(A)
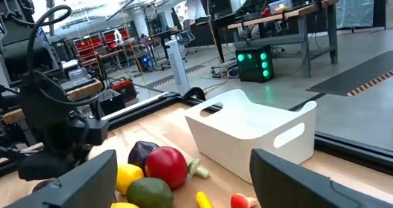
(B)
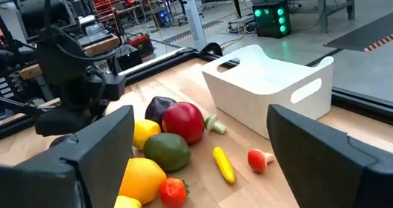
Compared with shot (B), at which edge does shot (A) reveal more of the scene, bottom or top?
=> Top.
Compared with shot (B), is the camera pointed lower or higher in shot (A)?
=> Higher.
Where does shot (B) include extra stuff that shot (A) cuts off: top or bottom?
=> Bottom.
